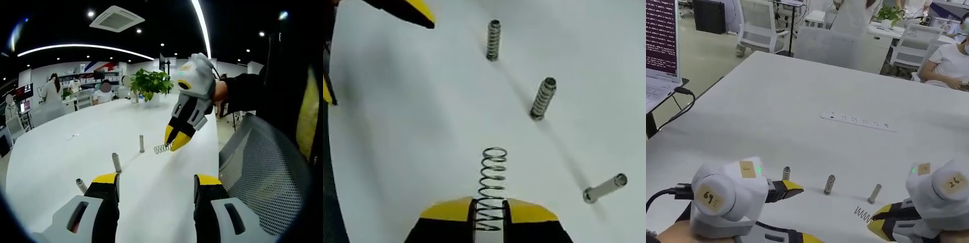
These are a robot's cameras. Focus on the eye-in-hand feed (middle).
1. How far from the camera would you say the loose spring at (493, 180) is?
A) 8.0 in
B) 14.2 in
A) 8.0 in
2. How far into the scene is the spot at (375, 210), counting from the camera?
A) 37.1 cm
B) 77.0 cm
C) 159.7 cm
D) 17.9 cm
D) 17.9 cm
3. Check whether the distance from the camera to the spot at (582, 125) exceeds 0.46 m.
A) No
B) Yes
A) No
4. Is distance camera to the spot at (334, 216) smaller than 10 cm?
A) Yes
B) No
B) No
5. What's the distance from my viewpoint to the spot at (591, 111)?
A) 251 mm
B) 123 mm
A) 251 mm
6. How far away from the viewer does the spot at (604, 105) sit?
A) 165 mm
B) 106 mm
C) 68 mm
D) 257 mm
D) 257 mm
